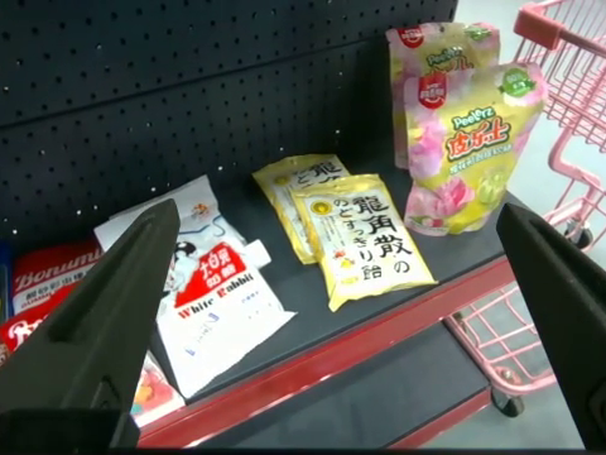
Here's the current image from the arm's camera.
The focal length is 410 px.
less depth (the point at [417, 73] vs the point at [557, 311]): point at [557, 311]
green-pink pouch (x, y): [456, 127]
